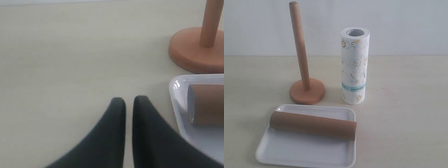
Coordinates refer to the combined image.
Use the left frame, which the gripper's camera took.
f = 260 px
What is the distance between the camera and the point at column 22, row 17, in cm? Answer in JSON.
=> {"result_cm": 60.9}
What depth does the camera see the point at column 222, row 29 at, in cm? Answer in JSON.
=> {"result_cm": 52.2}
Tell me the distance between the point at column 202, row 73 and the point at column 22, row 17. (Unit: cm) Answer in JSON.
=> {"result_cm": 42.3}
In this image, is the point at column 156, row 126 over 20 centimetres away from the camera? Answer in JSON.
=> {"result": false}
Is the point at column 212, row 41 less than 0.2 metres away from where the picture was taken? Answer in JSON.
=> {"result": false}
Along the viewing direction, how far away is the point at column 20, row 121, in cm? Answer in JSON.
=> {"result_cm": 36.4}
